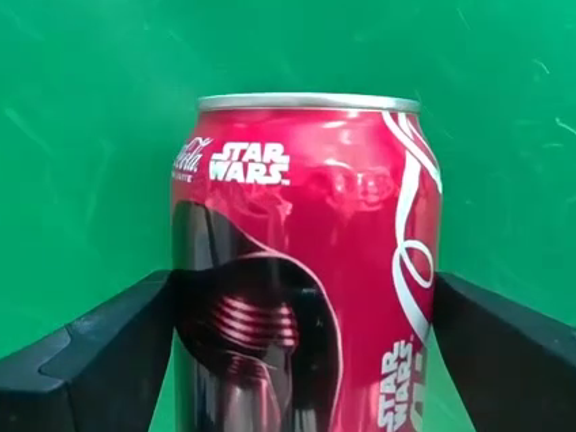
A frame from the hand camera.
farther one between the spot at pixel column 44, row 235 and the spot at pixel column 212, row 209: The spot at pixel column 44, row 235
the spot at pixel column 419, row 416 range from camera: 9.9 centimetres
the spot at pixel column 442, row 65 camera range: 12.1 centimetres
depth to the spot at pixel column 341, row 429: 8.4 centimetres
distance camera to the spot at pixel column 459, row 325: 9.4 centimetres
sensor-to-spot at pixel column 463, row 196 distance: 12.6 centimetres
